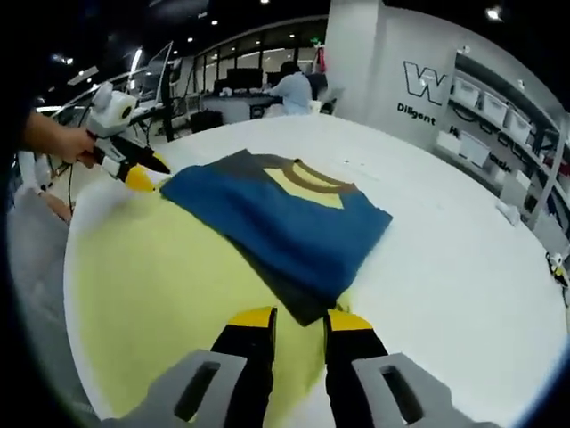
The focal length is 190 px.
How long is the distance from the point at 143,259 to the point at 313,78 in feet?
8.37

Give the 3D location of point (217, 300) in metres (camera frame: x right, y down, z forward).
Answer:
(-0.068, 0.067, 0.146)

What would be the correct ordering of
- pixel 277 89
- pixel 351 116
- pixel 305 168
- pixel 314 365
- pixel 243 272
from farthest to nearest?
pixel 351 116 > pixel 277 89 > pixel 305 168 > pixel 243 272 > pixel 314 365

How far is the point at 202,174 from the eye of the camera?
0.28 metres

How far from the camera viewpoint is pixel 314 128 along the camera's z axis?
613mm

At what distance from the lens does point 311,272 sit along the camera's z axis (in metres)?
0.17

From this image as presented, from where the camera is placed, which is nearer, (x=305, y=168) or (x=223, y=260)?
(x=223, y=260)

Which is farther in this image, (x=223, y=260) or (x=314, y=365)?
(x=223, y=260)

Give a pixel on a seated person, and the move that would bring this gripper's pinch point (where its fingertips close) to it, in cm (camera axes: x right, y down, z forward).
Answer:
(291, 89), offset (-5.4, -149.0, 153.6)

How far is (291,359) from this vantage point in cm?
11.5

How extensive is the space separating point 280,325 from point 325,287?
50mm

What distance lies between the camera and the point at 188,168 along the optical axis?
0.28 metres

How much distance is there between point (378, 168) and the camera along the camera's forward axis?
0.40m

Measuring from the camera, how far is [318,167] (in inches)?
14.13

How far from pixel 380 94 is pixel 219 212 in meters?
2.61

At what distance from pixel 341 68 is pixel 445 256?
256.9 centimetres

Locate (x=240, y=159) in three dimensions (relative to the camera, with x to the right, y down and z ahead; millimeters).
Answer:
(-109, -125, 343)

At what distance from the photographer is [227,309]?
0.461 ft
